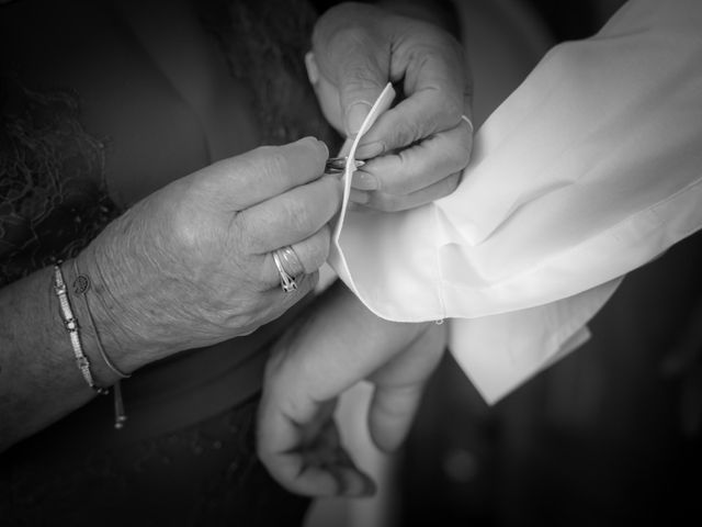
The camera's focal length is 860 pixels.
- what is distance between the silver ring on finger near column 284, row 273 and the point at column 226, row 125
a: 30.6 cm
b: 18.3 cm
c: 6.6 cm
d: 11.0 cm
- d
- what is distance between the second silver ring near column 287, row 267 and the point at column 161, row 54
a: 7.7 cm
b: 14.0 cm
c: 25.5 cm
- b
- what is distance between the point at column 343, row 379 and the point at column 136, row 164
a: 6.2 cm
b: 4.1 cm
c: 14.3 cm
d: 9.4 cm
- c
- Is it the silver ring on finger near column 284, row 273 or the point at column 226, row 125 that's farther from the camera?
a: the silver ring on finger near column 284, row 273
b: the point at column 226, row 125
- b
